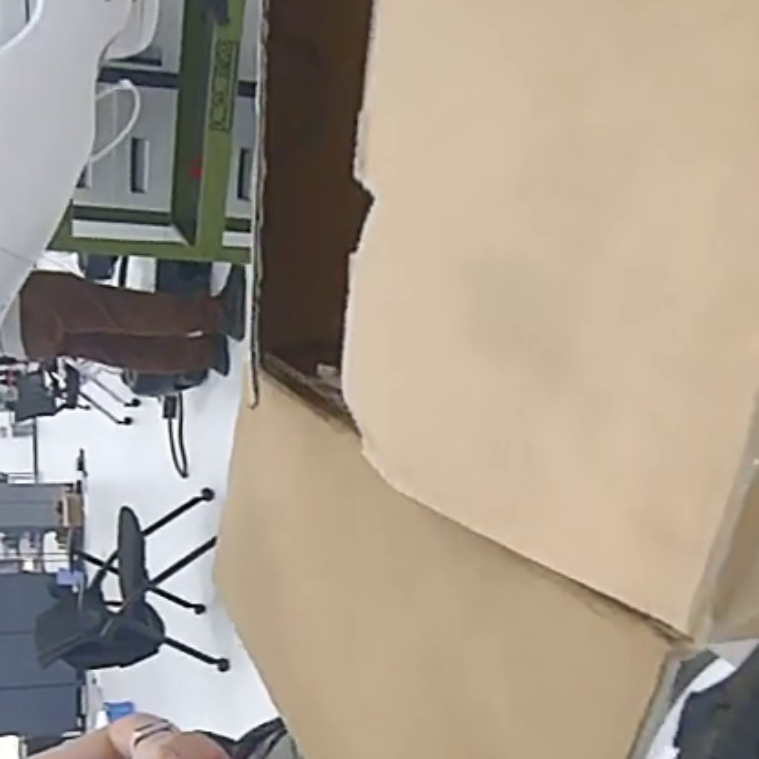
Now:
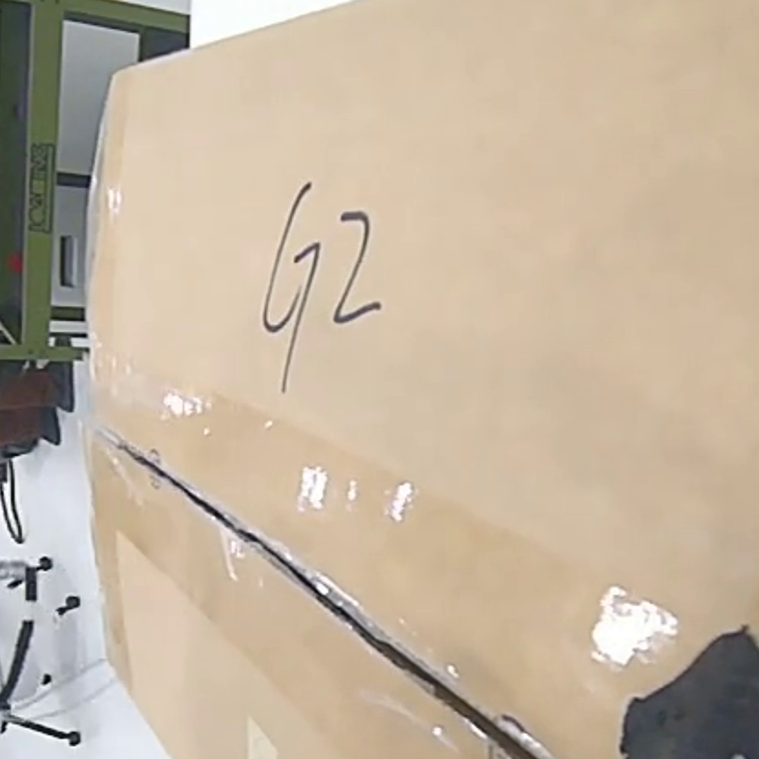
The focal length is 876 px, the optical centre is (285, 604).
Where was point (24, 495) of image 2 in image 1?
[190, 430]
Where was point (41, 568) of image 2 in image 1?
[202, 499]
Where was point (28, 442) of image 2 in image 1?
[198, 372]
